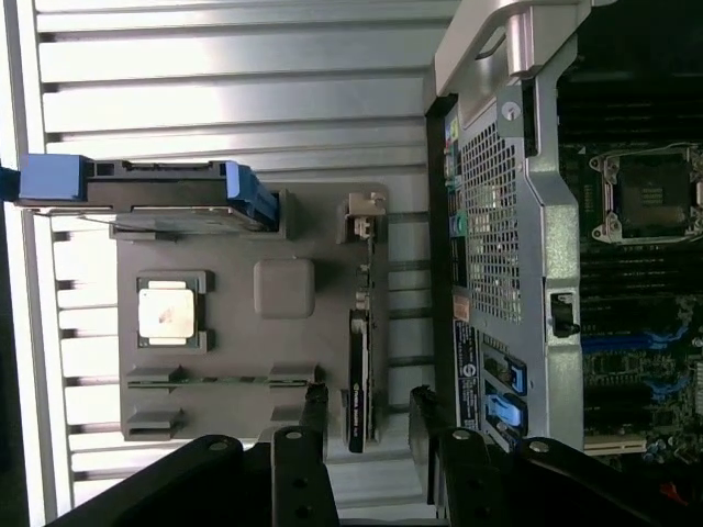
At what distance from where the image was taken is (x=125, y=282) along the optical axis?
345 millimetres

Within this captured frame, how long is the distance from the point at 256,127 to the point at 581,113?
26.1 centimetres

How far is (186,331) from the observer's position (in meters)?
0.334

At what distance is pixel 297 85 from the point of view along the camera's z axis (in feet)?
1.162

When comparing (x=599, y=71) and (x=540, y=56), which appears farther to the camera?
(x=599, y=71)

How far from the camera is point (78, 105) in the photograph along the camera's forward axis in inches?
13.80

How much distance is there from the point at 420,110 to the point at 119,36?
25.4cm

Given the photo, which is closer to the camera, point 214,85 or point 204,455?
point 204,455

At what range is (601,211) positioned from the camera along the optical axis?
0.343 meters

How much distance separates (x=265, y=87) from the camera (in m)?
0.354

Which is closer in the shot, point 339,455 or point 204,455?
point 204,455

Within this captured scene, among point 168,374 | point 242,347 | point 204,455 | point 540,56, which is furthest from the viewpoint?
point 242,347

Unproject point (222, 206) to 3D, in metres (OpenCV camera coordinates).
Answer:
(-0.059, -0.029, 0.201)

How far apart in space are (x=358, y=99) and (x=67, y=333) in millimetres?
308

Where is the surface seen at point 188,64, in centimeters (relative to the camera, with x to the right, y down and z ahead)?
(-13.3, -16.8, 35.1)

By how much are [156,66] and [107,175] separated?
200 mm

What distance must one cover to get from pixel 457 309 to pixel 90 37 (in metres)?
0.369

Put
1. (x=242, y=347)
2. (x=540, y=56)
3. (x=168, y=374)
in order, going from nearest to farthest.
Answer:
(x=540, y=56) < (x=168, y=374) < (x=242, y=347)

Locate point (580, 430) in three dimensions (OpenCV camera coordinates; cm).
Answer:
(10.4, 7.4, 19.4)

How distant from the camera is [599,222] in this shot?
1.127ft

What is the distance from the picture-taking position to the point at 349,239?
13.28 inches

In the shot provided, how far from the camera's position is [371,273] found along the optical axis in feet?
0.923

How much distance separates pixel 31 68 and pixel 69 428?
297 millimetres
